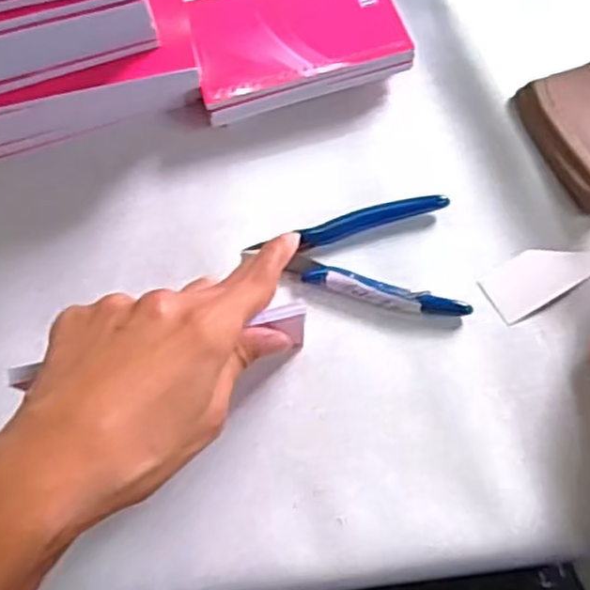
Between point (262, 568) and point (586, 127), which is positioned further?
point (586, 127)

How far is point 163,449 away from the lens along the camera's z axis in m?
0.271

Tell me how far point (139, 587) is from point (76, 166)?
0.241 metres

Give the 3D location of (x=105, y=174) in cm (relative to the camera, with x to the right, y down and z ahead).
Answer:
(-11.8, -7.6, 43.7)

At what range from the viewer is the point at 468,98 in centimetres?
44.0

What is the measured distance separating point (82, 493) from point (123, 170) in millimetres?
237

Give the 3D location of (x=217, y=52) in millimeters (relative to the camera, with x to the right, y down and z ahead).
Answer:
(-48, -150, 423)

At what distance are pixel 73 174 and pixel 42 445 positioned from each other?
0.754 ft

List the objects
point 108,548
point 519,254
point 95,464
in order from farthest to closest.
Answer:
point 519,254 > point 108,548 > point 95,464

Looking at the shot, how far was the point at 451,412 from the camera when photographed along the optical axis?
38.3cm

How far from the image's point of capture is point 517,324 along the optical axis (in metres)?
0.401

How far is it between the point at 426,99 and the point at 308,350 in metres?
0.181

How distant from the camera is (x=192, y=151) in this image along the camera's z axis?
0.440 meters

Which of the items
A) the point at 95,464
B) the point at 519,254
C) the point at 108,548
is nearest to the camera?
the point at 95,464

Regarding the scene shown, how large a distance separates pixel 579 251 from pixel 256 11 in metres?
0.244

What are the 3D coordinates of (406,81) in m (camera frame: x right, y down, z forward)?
(0.073, -0.140, 0.452)

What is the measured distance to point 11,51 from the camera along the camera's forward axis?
34.3 centimetres

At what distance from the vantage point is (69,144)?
0.443 m

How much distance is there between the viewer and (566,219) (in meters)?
0.404

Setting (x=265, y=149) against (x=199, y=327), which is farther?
(x=265, y=149)

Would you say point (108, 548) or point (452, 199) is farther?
point (452, 199)

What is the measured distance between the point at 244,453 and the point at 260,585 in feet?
0.200

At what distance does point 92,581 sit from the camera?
0.358m
